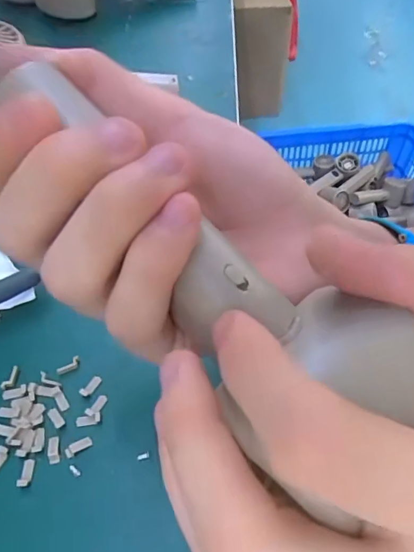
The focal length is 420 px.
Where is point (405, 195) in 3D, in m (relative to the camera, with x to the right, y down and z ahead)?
(0.486, -0.193, 1.001)

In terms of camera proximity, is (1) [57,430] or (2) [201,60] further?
(2) [201,60]

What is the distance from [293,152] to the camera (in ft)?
3.484

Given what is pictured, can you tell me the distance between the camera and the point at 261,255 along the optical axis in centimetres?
15.0

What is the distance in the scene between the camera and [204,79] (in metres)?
0.386

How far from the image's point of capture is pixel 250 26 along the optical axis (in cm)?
123.5

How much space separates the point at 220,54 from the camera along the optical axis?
0.407 m

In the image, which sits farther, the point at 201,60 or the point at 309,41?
the point at 309,41

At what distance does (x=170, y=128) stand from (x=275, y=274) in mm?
61

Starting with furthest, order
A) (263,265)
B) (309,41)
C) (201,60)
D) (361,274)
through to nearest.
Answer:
(309,41) → (201,60) → (263,265) → (361,274)

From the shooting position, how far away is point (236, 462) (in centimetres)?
8.3

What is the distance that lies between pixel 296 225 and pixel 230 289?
0.050m

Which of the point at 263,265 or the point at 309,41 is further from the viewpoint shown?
the point at 309,41

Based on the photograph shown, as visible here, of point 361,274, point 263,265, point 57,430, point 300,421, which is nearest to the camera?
point 300,421

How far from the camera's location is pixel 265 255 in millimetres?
150

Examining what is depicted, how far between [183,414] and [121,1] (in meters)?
0.485

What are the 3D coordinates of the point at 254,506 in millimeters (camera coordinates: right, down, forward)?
(9, 44, 76)

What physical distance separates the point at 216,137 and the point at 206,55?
29.7 cm

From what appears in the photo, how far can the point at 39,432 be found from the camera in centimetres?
20.9

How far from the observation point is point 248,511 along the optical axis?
7.6cm

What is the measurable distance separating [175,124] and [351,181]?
923mm

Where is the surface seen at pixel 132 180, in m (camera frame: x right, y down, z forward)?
(-0.018, -0.024, 0.112)

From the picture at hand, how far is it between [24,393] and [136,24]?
0.388m
